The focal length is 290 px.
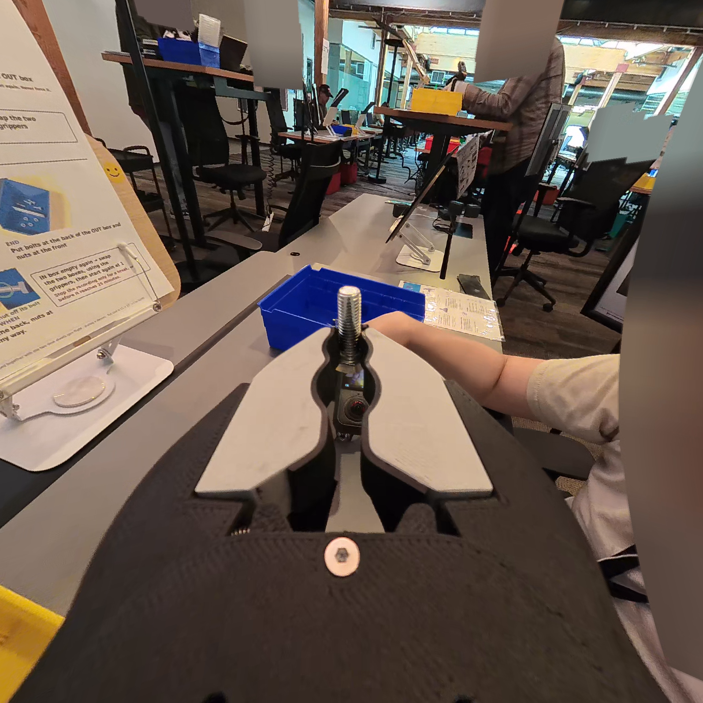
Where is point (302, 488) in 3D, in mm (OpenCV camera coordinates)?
(-12, 32, 70)

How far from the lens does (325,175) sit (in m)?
1.215

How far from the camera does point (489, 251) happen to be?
2.236 metres

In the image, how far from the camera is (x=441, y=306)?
81.7 cm

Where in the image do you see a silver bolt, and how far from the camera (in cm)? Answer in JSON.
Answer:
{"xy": [349, 315], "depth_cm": 12.1}

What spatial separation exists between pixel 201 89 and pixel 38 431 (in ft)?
10.032

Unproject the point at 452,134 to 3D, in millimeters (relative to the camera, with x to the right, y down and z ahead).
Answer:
(581, -1252, 1706)

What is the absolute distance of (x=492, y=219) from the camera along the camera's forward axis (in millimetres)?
2097

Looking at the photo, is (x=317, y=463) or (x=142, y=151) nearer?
(x=317, y=463)

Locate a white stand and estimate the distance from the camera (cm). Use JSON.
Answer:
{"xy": [139, 381], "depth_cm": 49.4}

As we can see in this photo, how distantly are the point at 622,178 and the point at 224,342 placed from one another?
258.0 centimetres

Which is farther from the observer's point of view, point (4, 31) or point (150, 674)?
point (4, 31)

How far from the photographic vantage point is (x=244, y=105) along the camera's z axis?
3350 mm

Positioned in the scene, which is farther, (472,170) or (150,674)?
(472,170)

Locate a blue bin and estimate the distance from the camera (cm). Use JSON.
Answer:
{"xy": [304, 304], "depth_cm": 71.5}

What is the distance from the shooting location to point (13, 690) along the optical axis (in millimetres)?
238

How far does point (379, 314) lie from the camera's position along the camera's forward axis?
27.31 inches

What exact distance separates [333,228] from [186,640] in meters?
1.429

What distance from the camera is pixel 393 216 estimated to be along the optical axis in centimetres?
157.8

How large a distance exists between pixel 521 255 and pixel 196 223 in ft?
10.596
